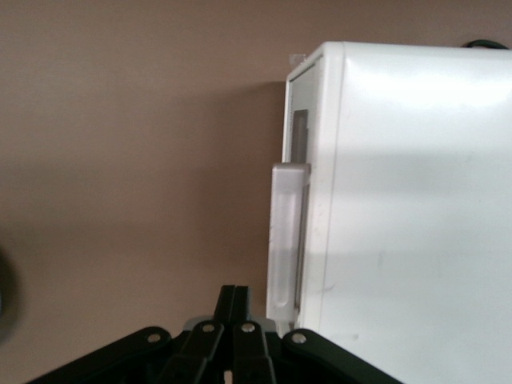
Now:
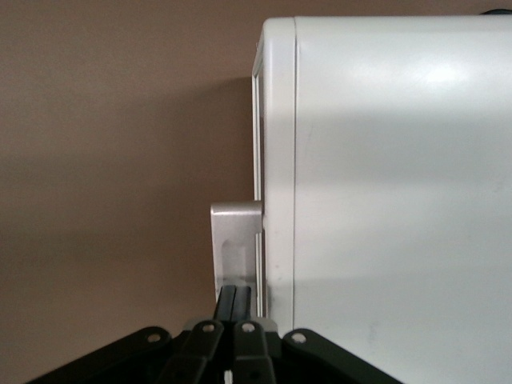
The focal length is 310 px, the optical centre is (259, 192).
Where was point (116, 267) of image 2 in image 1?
[160, 236]
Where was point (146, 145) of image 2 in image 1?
[194, 133]
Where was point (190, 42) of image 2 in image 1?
[236, 51]
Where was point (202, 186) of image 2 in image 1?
[238, 169]
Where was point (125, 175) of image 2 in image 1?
[175, 157]
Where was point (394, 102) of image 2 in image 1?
[403, 96]
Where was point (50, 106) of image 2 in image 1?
[118, 97]
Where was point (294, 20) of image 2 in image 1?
[342, 41]
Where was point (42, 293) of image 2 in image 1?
[96, 256]
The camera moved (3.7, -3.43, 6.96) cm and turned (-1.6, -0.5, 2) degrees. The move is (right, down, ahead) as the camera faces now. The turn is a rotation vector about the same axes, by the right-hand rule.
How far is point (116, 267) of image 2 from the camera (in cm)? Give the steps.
Same point in image 1: (160, 236)
Lens distortion: small
With the camera's turn undone = (160, 236) rotated by (1.6, 0.5, -2) degrees = (165, 230)
Shift in x = 165 - 116 = 49 px
Pixels from centre = 165 - 259 = -94 px
Depth = (focal length · move right - pixels from centre · move ahead) / shift = (310 · 3.7 - (-94) · 6.96) / 49 = (1147 - (-654.24)) / 49 = 1801.24 / 49 = 36.8 cm
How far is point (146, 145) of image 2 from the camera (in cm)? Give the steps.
Same point in image 1: (194, 133)
Lens distortion: small
With the camera's turn undone = (194, 133) rotated by (1.6, 0.5, -2) degrees = (194, 126)
Shift in x = 194 - 146 = 48 px
Pixels from centre = 194 - 259 = -65 px
Depth = (focal length · move right - pixels from centre · move ahead) / shift = (310 · 3.7 - (-65) · 6.96) / 48 = (1147 - (-452.4)) / 48 = 1599.4 / 48 = 33.3 cm
